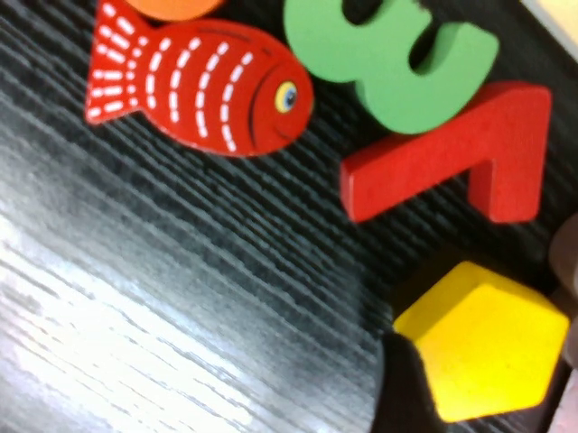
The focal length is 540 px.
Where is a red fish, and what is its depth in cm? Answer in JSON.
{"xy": [199, 85], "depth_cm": 9.4}
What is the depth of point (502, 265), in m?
0.122
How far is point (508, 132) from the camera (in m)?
0.099
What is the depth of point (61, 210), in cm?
11.3
